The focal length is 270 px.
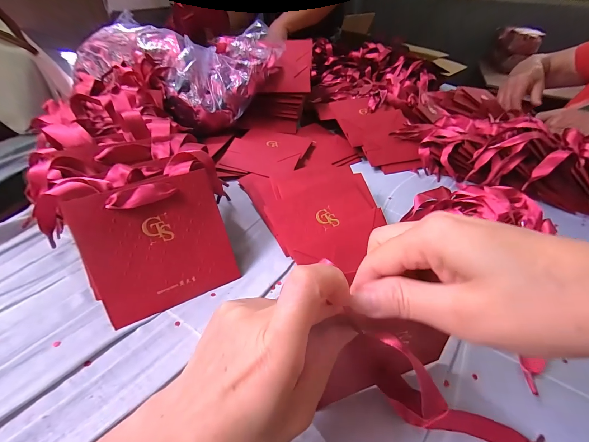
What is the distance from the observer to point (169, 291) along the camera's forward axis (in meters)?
0.306

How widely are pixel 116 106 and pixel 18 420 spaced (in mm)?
365

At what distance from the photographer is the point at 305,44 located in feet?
2.094

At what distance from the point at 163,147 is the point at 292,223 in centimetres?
18.8

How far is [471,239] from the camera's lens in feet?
0.371

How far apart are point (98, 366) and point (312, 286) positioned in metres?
0.264

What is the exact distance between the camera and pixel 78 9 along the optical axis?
765 mm

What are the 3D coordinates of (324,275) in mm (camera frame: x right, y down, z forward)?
(14, 25, 126)

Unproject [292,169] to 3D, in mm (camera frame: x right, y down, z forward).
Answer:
(-3, -93, 482)

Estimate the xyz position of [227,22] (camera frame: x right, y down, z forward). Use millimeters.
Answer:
(-249, -739, 1008)

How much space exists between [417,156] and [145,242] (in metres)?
0.489

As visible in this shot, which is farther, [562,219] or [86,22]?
[86,22]

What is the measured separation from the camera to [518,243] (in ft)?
0.342

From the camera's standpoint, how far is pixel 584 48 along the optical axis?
682 millimetres

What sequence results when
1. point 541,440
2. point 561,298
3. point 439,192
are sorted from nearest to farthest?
1. point 561,298
2. point 541,440
3. point 439,192

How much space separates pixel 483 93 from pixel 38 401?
1.050 m

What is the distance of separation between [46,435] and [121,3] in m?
1.074

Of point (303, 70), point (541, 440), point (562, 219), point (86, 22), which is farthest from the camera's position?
point (86, 22)

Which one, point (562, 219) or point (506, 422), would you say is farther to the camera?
point (562, 219)

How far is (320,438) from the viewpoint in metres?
0.222

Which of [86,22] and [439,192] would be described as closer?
[439,192]

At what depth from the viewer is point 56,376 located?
25.4cm

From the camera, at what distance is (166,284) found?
305 mm
